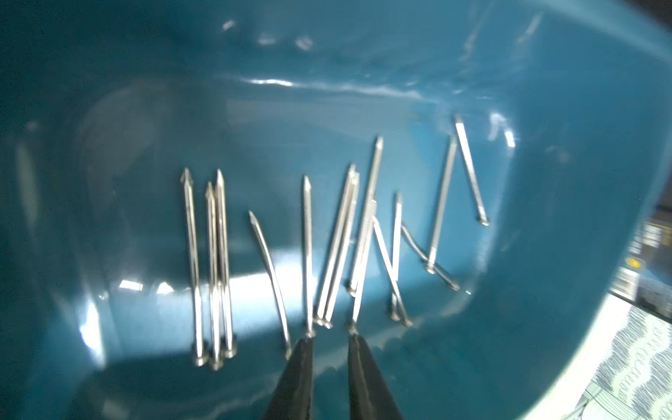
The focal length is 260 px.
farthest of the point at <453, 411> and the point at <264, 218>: The point at <453, 411>
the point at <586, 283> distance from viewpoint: 140 mm
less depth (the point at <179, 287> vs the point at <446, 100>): The point at <179, 287>
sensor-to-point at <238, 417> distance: 116 mm
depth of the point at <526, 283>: 164 mm
